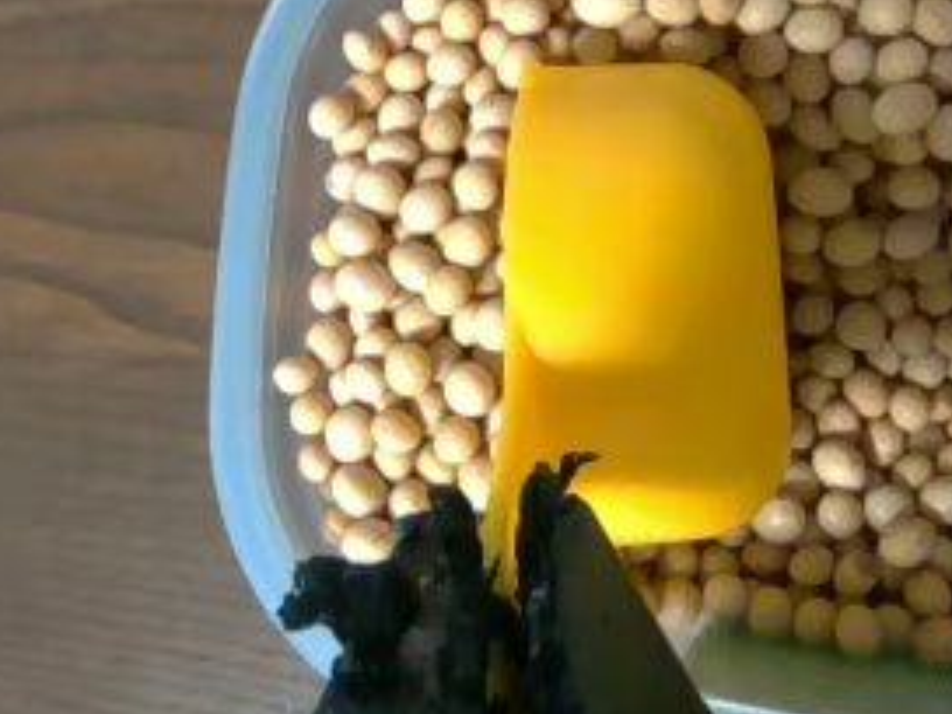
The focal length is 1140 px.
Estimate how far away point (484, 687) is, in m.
0.070
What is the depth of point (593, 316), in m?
0.130
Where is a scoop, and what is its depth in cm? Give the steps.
Pixel: (645, 365)
Opposite edges: (637, 64), (637, 540)
Apparent size = 540 - 64 = 476 px
Actual size: about 5.7 cm
Distance = focal length * actual size / apparent size = 1140 * 5.7 / 476 = 13.7 cm
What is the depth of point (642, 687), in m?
0.065
